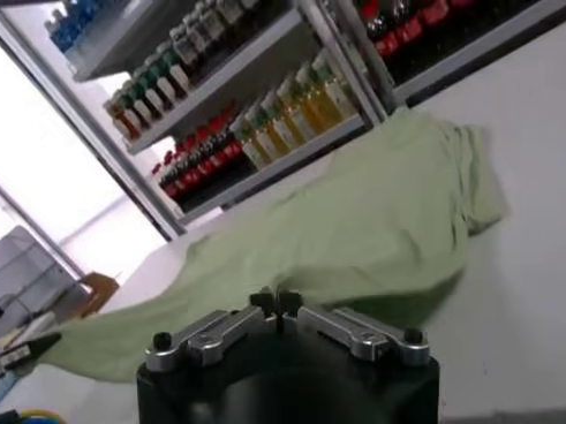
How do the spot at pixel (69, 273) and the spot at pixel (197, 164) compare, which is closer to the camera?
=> spot at pixel (197, 164)
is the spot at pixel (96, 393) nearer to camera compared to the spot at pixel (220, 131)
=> yes
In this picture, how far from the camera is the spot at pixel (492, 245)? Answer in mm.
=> 330
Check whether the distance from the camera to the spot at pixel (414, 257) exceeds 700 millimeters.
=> no
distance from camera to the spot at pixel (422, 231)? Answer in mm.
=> 399
